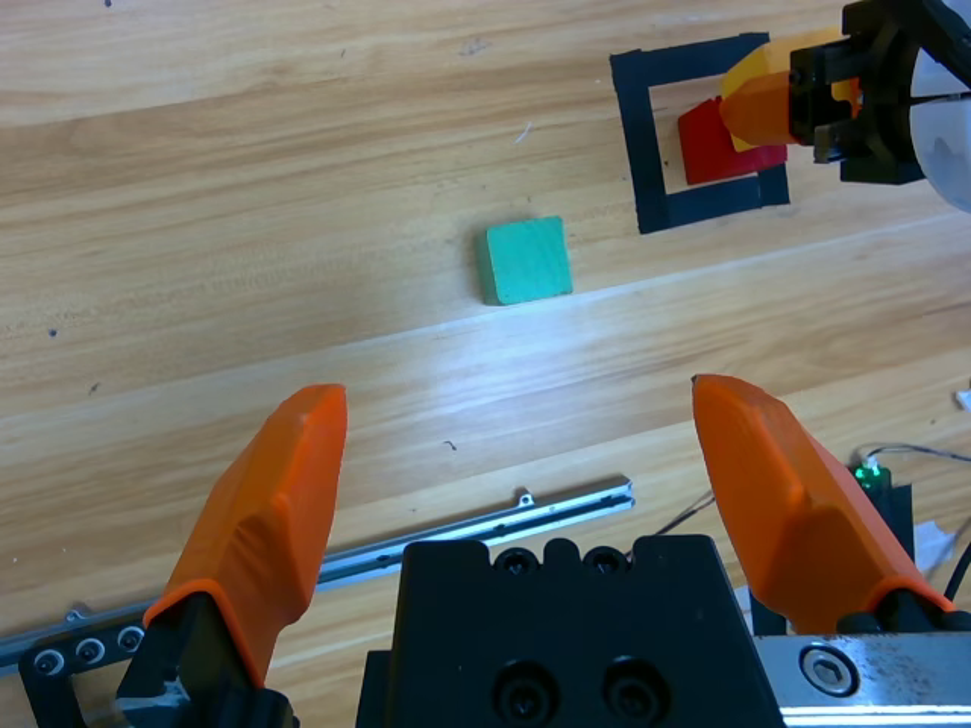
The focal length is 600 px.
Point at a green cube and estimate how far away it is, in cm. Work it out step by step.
Location: (524, 264)
Edge pixels: (517, 224), (529, 298)
Size in the image = √((529 - 517)² + (298 - 224)²) = 75 px
Real size ≈ 3.8 cm
Depth = focal length × real size / size in the image = 600 × 3.8 / 75 = 30.4 cm
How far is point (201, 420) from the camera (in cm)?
32.2
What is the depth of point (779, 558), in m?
0.099
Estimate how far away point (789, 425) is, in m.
0.108
